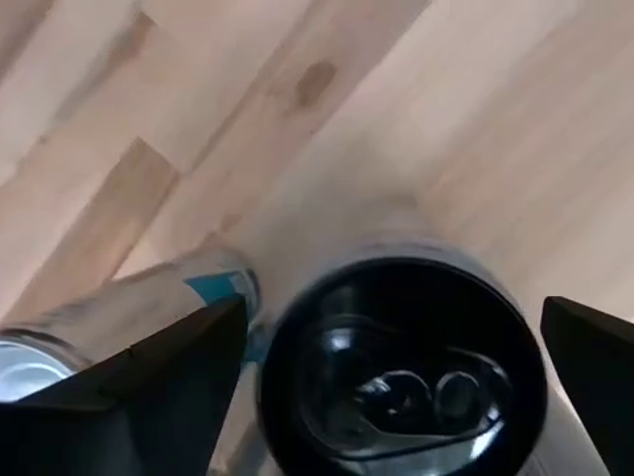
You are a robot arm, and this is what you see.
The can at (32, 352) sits 0.10 meters from the gripper's fingertips.
